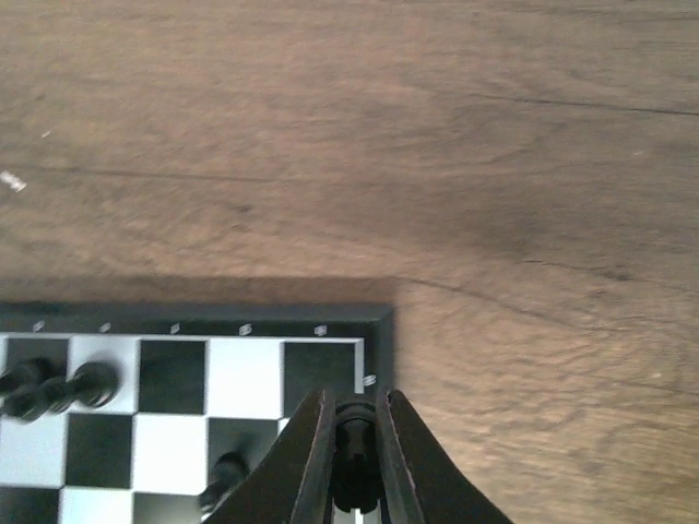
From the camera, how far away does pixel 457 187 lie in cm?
19.1

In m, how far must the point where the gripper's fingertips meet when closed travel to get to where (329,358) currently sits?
0.079

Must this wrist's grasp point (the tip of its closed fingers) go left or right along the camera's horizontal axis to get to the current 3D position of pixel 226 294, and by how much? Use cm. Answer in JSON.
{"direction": "left", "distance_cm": 5.8}

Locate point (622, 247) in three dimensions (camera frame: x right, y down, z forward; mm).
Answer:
(118, -6, 181)

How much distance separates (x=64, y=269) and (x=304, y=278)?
119 millimetres

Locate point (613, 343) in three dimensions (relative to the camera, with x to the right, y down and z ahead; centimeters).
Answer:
(11.2, 3.4, 17.9)

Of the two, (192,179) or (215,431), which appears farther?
(192,179)

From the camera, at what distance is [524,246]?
0.609 feet

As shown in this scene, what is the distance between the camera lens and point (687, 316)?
17.6cm

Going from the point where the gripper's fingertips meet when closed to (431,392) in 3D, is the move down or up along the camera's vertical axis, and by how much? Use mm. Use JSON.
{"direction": "down", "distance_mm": 22}

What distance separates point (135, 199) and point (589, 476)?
23.8 centimetres

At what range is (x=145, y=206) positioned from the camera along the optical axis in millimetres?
205

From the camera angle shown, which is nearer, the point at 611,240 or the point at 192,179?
the point at 611,240

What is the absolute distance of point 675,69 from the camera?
0.186 m

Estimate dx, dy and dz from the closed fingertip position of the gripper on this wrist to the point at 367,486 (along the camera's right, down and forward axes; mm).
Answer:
(2, 8, -16)

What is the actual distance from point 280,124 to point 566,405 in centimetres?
17.8

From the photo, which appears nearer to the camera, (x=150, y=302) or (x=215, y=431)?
(x=215, y=431)

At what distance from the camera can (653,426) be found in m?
0.174

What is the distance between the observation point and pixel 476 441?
181 mm

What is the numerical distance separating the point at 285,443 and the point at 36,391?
0.142m

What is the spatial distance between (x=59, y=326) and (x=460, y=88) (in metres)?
0.209

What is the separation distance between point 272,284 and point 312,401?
0.117 m

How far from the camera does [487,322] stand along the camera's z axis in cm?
18.5

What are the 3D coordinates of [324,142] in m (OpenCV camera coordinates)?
(-0.011, -0.056, 0.199)

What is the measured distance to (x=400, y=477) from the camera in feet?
0.201
